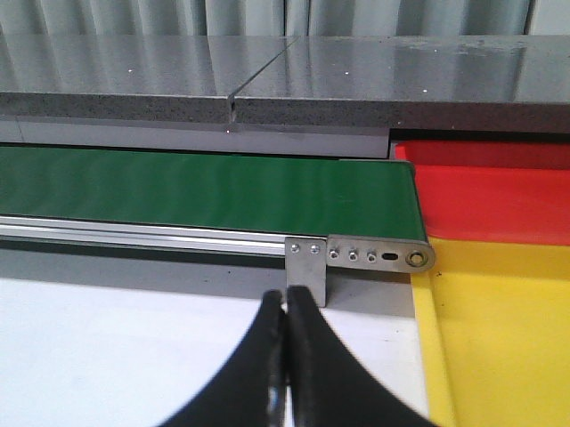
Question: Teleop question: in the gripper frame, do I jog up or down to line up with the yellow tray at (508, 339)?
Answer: down

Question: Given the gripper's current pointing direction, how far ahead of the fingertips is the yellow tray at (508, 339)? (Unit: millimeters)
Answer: 177 millimeters

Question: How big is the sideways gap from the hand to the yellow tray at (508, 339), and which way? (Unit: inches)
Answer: 6.5 inches to the right

